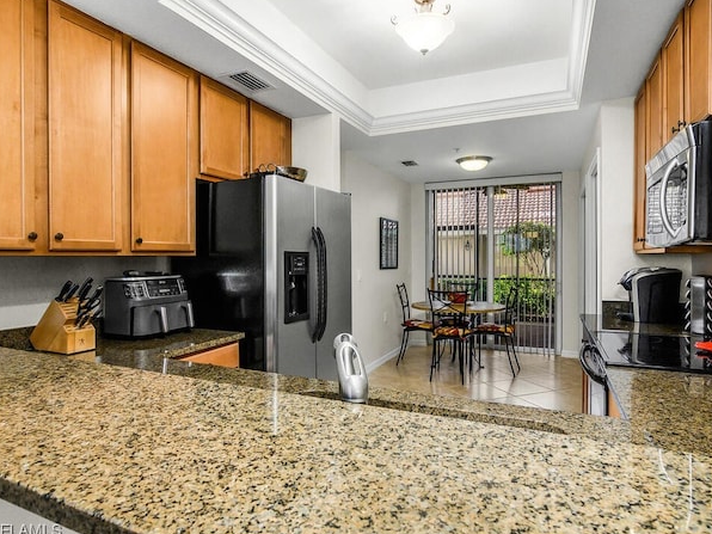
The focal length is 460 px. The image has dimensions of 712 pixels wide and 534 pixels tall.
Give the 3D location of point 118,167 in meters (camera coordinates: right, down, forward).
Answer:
(-1.10, -0.46, 2.10)

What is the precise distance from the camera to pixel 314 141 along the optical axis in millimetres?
3289

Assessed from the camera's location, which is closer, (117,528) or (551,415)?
(117,528)

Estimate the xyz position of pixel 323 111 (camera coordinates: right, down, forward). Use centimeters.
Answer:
(-23, -110, 319)

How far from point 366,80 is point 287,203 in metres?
1.58

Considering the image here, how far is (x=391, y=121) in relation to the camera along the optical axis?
3657 mm

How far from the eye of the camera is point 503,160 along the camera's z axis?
492 cm

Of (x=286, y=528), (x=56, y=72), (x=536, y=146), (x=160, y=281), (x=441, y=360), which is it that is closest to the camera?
(x=286, y=528)

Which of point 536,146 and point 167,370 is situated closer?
point 167,370

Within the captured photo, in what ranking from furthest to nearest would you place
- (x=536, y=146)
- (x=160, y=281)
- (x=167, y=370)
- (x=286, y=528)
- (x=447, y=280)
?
(x=447, y=280) → (x=536, y=146) → (x=160, y=281) → (x=167, y=370) → (x=286, y=528)

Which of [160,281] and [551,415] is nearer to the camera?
[551,415]

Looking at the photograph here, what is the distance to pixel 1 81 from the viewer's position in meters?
1.65

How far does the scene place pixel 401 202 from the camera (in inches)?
239

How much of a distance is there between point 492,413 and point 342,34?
8.26ft

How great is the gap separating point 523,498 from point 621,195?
9.74 ft

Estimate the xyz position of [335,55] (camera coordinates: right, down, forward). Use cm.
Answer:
(-14, -144, 308)

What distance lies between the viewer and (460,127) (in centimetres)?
355

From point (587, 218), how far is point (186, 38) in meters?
3.91

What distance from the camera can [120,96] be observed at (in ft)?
6.89

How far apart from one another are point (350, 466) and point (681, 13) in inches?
89.5

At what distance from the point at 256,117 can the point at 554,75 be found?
2.08 m

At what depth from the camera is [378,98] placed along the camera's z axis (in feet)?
12.2

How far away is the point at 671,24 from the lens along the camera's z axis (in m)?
1.97
